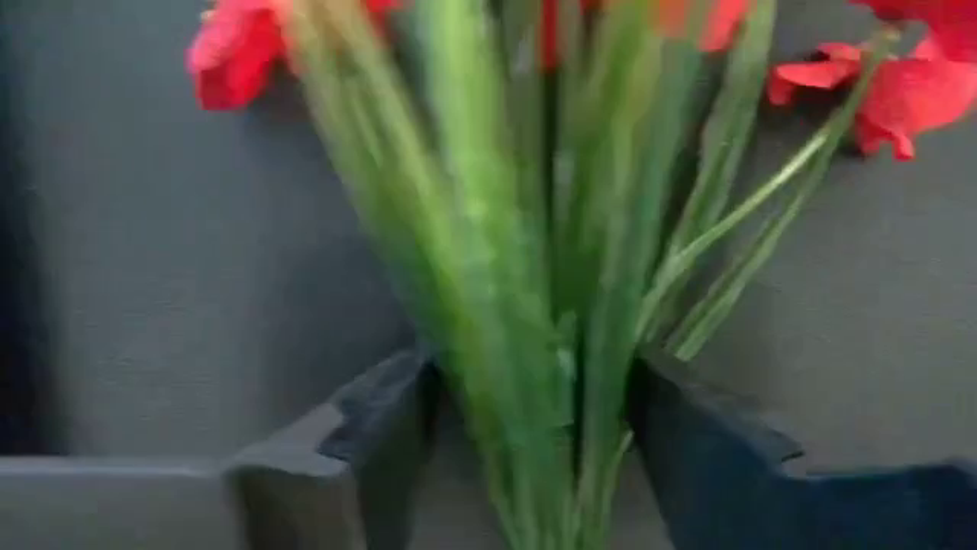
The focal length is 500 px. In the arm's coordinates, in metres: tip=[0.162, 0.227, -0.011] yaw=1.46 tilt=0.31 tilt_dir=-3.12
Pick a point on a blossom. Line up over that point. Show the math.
Blossom: at (921, 97)
Spot straight below the gripper: (537, 365)
Gap right in the picture ≈ 0.069 m
Gap up in the picture ≈ 0.053 m
Picture right, in the arm's axes = (cos(yaw), sin(yaw)) = (cos(1.46), sin(1.46)) = (0.111, 0.994)
Picture up, in the arm's axes = (-sin(yaw), cos(yaw)) = (-0.994, 0.111)
Move = gap right × picture right + gap up × picture up = 0.069 × (0.111, 0.994) + 0.053 × (-0.994, 0.111) = (-0.045, 0.074) m
Target = tip + move = (0.162, 0.227) + (-0.045, 0.074) = (0.117, 0.301) m
Length of the move = √((-0.045)² + 0.074²) = 0.087 m
Already lined up (within 0.02 m)? 0.087 ≥ 0.02, so no
